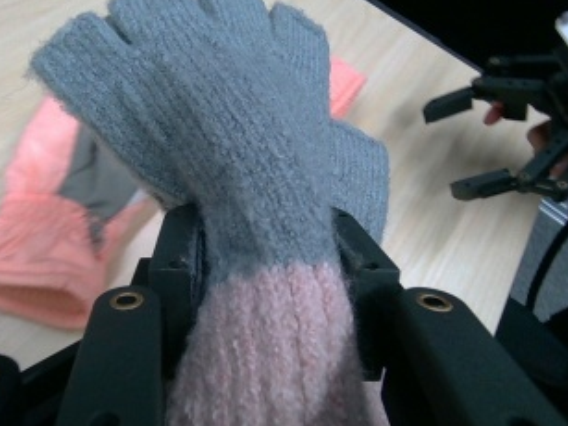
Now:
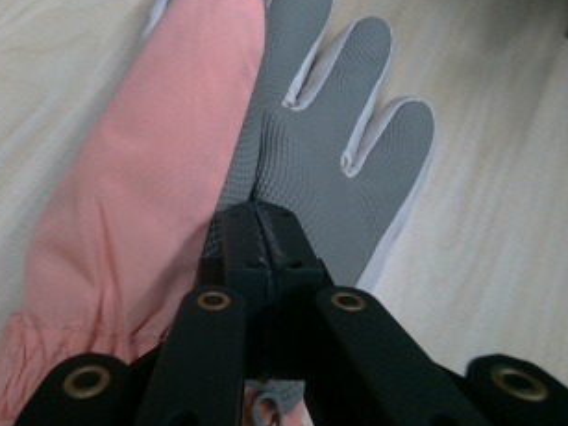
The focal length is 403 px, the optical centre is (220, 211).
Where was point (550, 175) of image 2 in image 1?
[472, 268]
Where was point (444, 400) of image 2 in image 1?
on the gripper
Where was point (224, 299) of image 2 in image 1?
on the gripper
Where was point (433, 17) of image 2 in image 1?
[413, 179]
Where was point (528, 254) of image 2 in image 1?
hidden
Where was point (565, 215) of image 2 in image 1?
[478, 291]
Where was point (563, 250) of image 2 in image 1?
[475, 308]
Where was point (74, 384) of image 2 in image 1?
on the gripper
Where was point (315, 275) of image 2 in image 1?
on the gripper
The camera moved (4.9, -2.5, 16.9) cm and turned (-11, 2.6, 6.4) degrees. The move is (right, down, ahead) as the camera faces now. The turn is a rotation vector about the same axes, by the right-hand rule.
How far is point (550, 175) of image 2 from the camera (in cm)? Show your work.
In image 1: (472, 268)
Lens distortion: small
Without the rotation = (472, 268) rotated by (11, -2.6, -6.4) degrees = (447, 163)
Disparity in x = 447 - 550 = -103 px
Pixels from centre = 447 - 220 = 227 px
Depth = (focal length · move right - pixels from centre · move ahead) / disparity = (403 · 4.9 - 227 · 16.9) / (-103) = (1974.7 - 3836.3) / (-103) = -1861.6 / (-103) = 18.1 cm
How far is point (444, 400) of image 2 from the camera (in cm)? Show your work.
In image 1: it moves with the camera, so can't triangulate
Depth by eye ≈ 5.0 cm
